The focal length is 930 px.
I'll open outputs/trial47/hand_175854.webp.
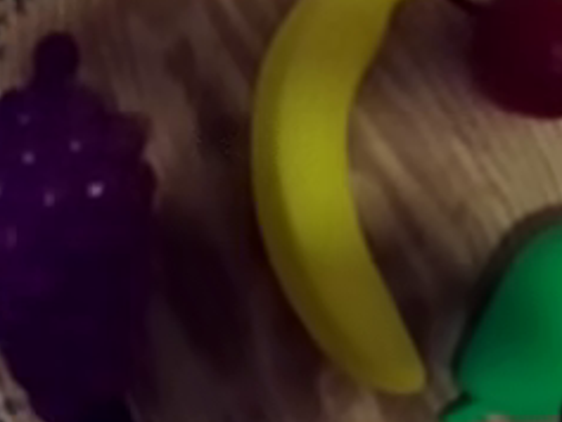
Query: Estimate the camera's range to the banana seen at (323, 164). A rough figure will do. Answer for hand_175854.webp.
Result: 281 mm
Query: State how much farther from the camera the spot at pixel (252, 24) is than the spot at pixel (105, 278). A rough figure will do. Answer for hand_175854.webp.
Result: 53 mm
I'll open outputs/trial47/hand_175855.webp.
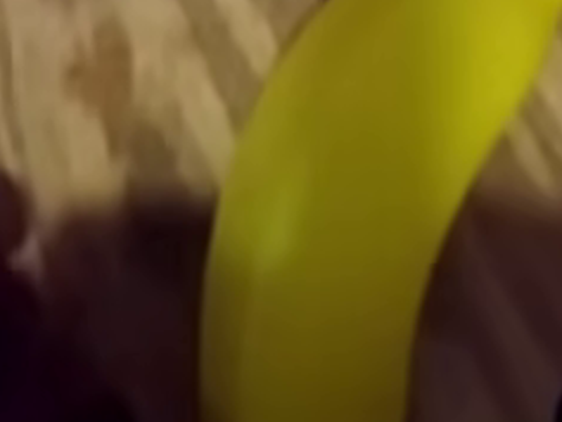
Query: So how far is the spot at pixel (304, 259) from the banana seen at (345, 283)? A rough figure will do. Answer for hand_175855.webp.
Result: 6 mm
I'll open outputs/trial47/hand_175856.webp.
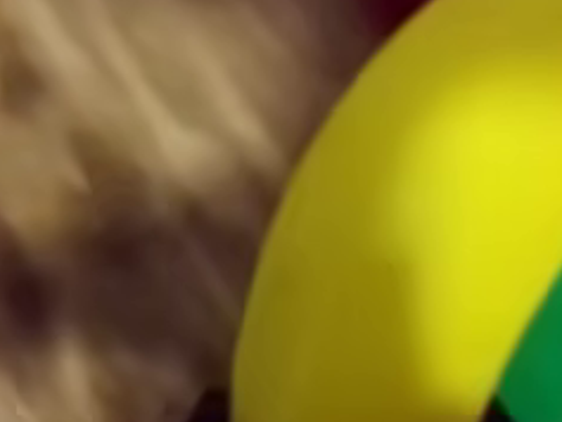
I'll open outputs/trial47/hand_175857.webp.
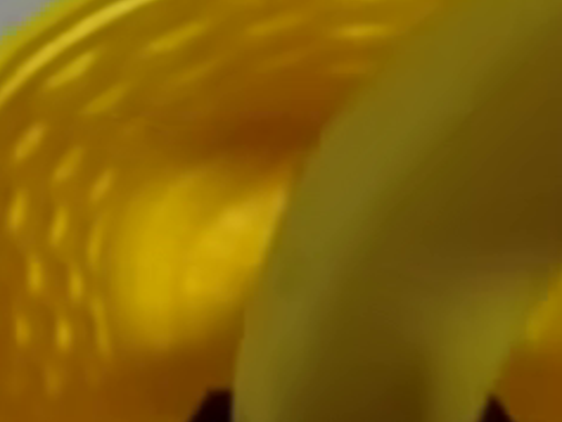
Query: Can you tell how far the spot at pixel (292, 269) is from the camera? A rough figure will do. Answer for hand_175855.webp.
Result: 117 mm
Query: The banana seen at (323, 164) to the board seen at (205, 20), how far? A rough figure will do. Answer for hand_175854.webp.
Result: 73 mm
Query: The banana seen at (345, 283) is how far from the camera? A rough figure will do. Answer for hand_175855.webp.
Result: 118 mm
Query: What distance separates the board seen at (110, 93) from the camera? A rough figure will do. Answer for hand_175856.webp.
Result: 235 mm
